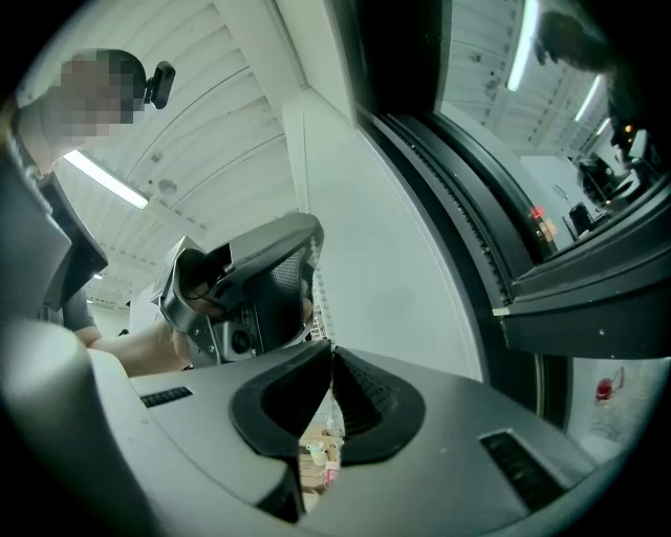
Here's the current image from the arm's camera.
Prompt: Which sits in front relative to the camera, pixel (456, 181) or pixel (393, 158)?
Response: pixel (456, 181)

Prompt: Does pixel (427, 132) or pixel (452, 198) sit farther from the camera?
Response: pixel (427, 132)

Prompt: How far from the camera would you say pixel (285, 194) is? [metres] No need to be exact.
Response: 1.85 meters

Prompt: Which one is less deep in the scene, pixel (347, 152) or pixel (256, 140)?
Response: pixel (347, 152)

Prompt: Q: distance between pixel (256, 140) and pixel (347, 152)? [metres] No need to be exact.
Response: 1.38 meters

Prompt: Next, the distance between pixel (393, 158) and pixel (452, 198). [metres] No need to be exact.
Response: 0.18 meters

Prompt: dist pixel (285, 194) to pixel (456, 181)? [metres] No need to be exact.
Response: 1.97 meters

